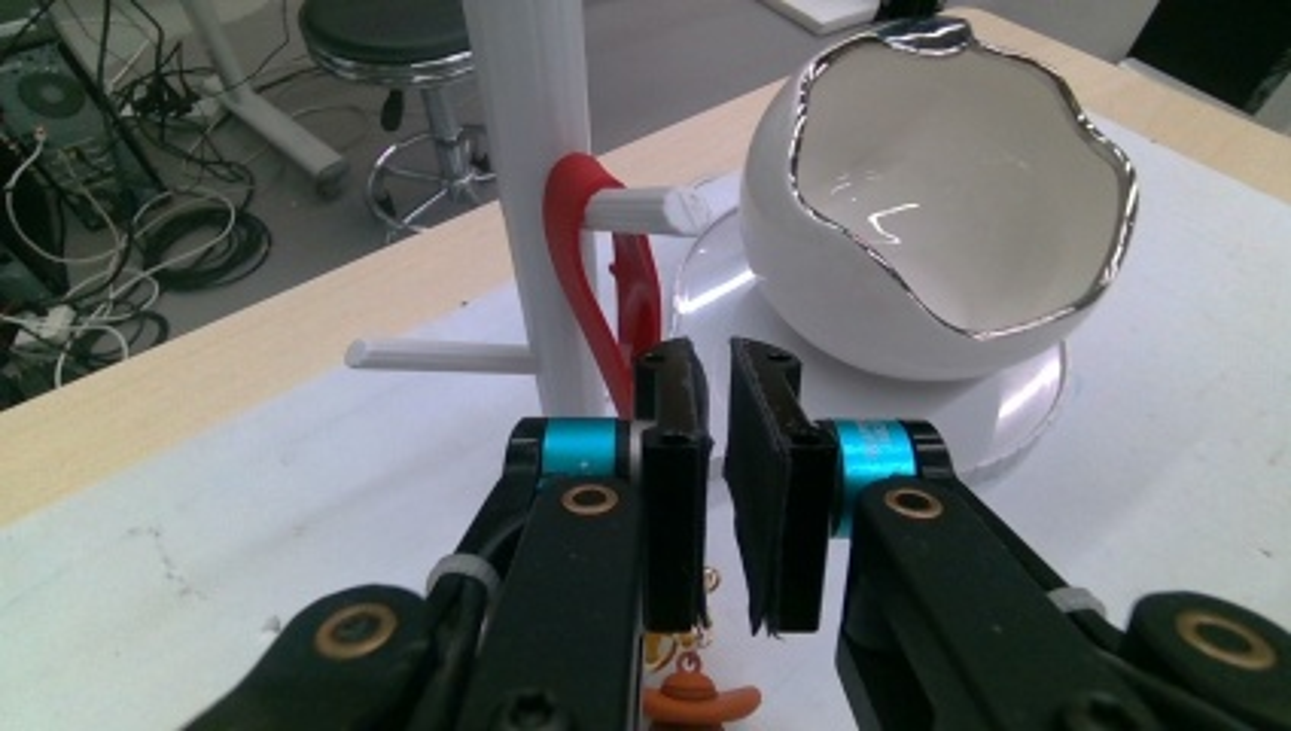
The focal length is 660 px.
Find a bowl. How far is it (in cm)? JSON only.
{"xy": [939, 190], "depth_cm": 27.5}
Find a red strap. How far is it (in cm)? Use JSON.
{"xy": [580, 178], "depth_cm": 12.1}
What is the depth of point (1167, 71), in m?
1.627
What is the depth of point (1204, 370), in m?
0.286
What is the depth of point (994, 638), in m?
0.052
